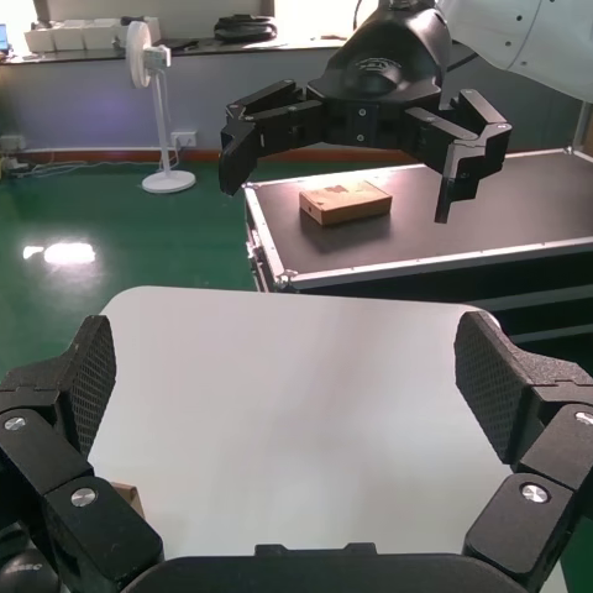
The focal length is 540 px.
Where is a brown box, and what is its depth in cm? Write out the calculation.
Position in the image: (345, 203)
Opposite edges: (302, 210), (389, 194)
Size in pixels = √((389 - 302)² + (210 - 194)²) = 88 px
Real size ≈ 25.9 cm
Distance = focal length × real size / size in pixels = 540 × 25.9 / 88 = 158.9 cm
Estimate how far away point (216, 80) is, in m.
3.414
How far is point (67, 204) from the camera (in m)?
3.324
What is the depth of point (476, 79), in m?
3.119
